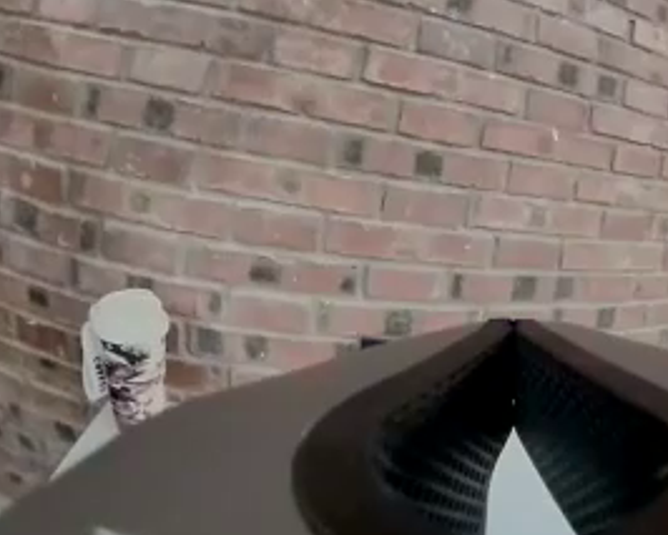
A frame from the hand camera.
- What's farther from the viewpoint: the surface at (616, 400) or the surface at (229, 156)? Answer in a sentence.
- I think the surface at (229, 156).
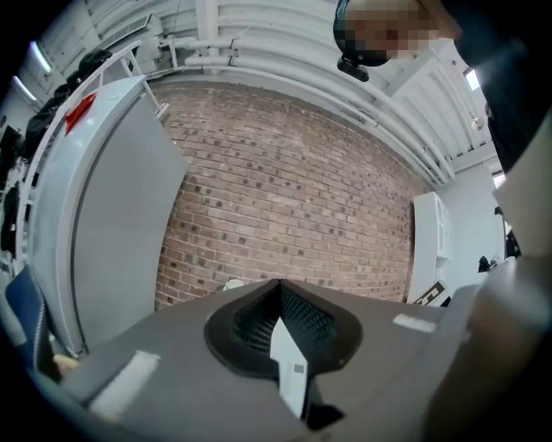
- What's farther from the viewpoint: the surface at (303, 213) or the surface at (231, 253)? Answer in a sentence.
- I think the surface at (303, 213).
